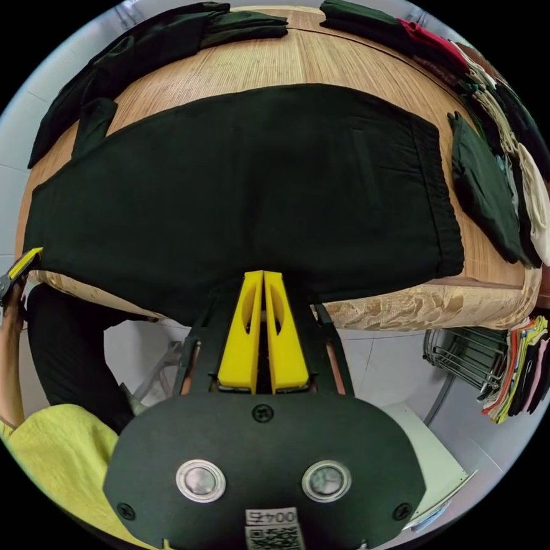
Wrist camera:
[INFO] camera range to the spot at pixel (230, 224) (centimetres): 19.8
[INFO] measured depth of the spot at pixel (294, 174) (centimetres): 19.8
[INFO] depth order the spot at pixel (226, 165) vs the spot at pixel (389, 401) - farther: spot at pixel (389, 401)
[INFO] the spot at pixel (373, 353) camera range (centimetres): 85.0
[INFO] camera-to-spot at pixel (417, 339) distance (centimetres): 84.5
